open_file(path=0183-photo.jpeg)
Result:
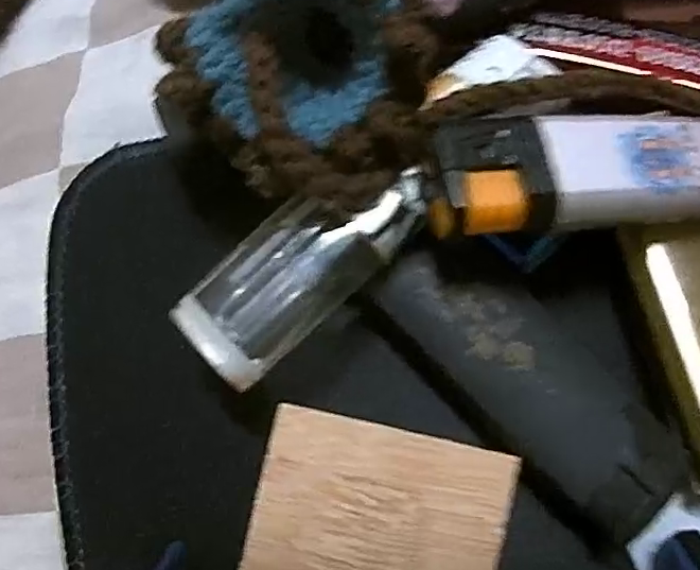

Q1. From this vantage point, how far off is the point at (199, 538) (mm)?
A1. Roughly 104 mm from the viewpoint.

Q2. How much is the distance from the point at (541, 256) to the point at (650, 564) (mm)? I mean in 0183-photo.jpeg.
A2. Approximately 55 mm.

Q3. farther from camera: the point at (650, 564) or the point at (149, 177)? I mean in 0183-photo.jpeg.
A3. The point at (149, 177).

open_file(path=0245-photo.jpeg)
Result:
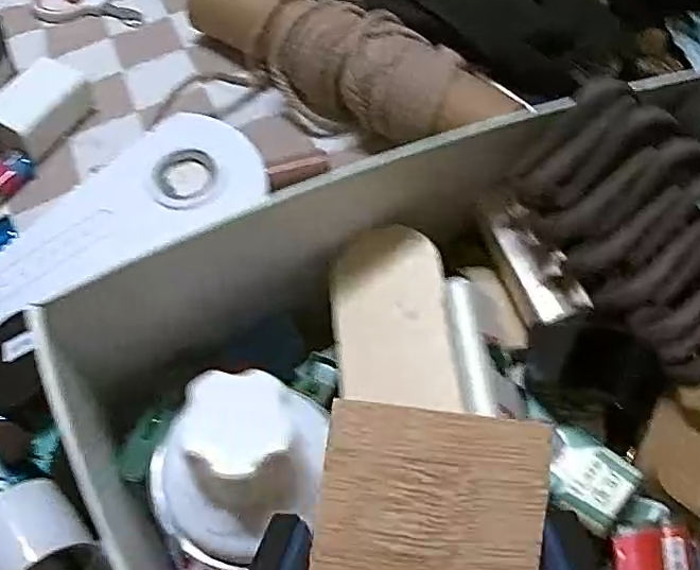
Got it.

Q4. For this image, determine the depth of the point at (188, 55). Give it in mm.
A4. About 336 mm from the camera.

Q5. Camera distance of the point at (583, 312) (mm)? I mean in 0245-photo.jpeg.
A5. I'd estimate 179 mm.

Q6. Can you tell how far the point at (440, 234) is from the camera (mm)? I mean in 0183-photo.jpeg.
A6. It's 94 mm away.

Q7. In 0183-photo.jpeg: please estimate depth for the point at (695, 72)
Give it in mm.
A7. 105 mm, roughly.

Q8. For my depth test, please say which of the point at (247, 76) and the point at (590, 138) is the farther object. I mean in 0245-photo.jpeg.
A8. The point at (247, 76) is the farther one.

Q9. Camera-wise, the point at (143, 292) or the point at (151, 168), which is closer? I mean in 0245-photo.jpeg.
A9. It looks like the point at (143, 292) is nearer.

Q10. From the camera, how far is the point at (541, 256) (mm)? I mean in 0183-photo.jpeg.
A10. Depth: 105 mm.

